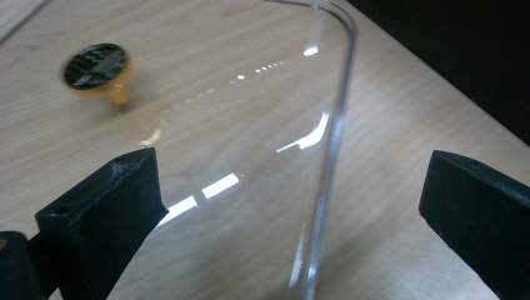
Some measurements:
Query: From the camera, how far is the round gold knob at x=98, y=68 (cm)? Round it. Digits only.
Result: 13
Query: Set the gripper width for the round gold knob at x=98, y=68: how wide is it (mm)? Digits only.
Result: 33
